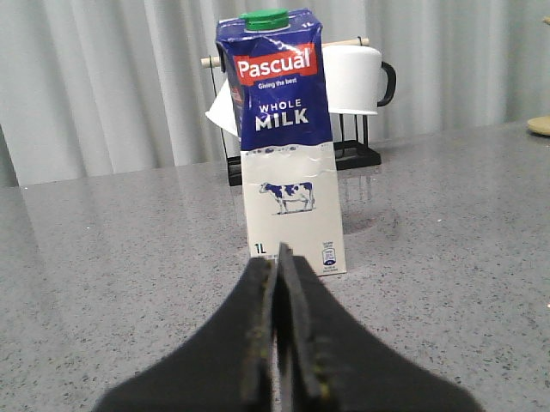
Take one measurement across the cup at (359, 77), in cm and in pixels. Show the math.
Real size ≈ 8.6 cm
Endpoints: (359, 46), (359, 114)
Size in pixels = 114 - 46 = 68 px
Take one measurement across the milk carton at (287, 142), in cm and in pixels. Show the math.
Real size ≈ 6.5 cm
Endpoints: (240, 148), (331, 138)
Size in pixels = √((331 - 240)² + (148 - 138)²) = 92 px
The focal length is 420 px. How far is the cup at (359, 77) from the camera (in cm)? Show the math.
Depth = focal length · real size / size in pixels = 420 · 8.6 / 68 = 53.1 cm
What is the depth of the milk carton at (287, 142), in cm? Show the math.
Depth = focal length · real size / size in pixels = 420 · 6.5 / 92 = 29.7 cm
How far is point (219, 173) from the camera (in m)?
0.69
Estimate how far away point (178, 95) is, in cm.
74.5
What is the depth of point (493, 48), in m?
0.74
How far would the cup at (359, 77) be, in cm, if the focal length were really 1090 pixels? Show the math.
Depth = focal length · real size / size in pixels = 1090 · 8.6 / 68 = 137.9 cm
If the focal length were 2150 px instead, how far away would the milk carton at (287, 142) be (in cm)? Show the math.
Depth = focal length · real size / size in pixels = 2150 · 6.5 / 92 = 151.9 cm
